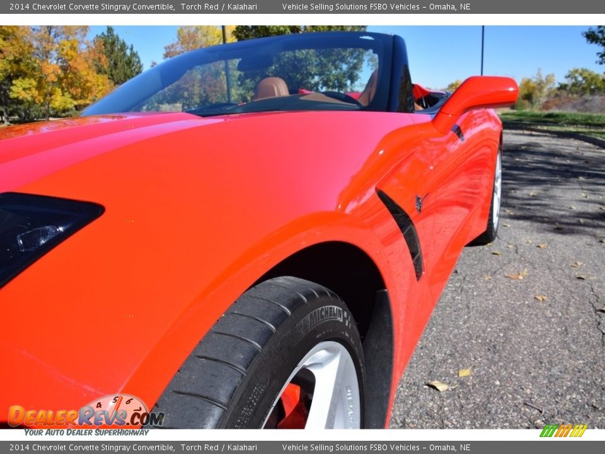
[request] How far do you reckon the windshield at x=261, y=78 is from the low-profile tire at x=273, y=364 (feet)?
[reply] 5 feet
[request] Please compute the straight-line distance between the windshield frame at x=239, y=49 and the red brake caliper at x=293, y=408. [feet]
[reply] 6 feet
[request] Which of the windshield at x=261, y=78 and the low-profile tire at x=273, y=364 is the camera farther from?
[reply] the windshield
